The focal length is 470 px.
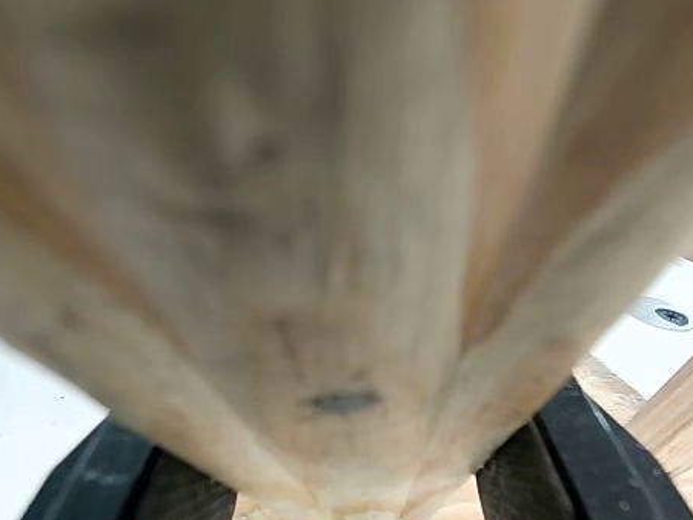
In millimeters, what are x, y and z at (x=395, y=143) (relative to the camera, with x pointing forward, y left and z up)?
(41, -4, 10)

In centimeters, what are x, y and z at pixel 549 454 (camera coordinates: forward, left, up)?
(5.8, -2.6, -2.5)

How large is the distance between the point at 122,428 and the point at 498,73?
0.063 meters

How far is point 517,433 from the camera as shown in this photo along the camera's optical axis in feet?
0.209

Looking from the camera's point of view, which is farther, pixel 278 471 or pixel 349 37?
pixel 278 471

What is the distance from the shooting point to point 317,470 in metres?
0.066

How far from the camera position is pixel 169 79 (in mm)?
38

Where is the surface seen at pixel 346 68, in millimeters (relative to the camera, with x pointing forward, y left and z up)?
(38, 0, 15)

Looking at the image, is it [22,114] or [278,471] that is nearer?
[22,114]

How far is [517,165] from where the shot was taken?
0.147 feet

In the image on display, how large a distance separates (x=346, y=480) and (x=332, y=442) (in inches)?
0.41

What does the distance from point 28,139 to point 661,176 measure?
0.183 feet

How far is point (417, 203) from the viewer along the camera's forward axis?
0.044 meters

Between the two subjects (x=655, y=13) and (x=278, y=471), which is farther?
(x=278, y=471)

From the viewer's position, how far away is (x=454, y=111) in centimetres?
4.0

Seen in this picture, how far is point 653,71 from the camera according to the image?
0.134 feet

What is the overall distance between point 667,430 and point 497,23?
180 mm

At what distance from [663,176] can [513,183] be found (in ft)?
0.044

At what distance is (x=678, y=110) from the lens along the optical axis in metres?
0.042

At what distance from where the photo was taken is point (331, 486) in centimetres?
6.9

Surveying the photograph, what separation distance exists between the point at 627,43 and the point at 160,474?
69 mm
